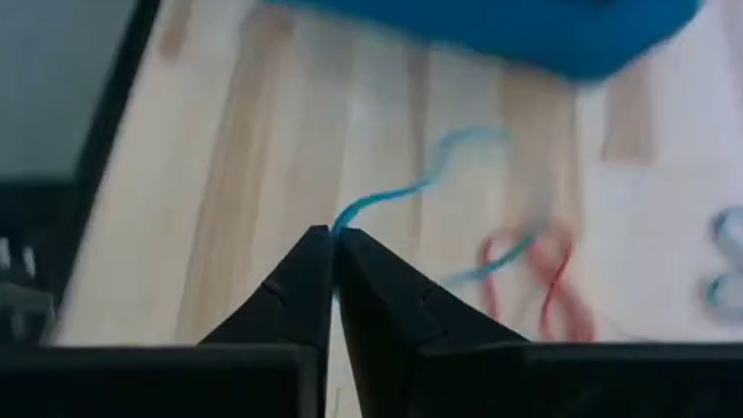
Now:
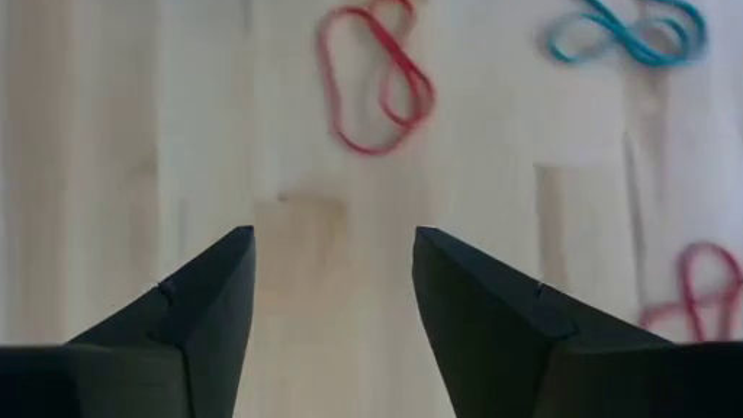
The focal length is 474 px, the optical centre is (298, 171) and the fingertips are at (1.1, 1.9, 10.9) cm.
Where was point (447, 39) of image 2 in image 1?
[605, 276]
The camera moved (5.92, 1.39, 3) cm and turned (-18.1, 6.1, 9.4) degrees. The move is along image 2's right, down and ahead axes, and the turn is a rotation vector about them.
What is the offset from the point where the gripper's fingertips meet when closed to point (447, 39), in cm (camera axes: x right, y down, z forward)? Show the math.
In image 1: (605, 276)
Lens distortion: small
Without the rotation = (605, 276) rotated by (18.1, -6.1, -9.4) degrees = (537, 79)
Shift in x = 537 - 447 = 90 px
Pixels from centre = 537 - 298 = 239 px
Depth = (focal length * move right - pixels from centre * move ahead) / shift = (474 * 5.92 - 239 * 3) / 90 = (2806.08 - 717) / 90 = 2089.08 / 90 = 23.2 cm
Right of the camera = (x - centre x) * depth / focal length = (447 - 298) * 23.2 / 474 = 7.3 cm
Down from the camera = (y - centre y) * depth / focal length = (39 - 171) * 23.2 / 474 = -6.5 cm
Offset = (right, down, depth) - fingertips = (7.3, -6.5, 23.2) - (1.1, 1.9, 10.9) = (6.2, -8.4, 12.3) cm
Between the fingers? no
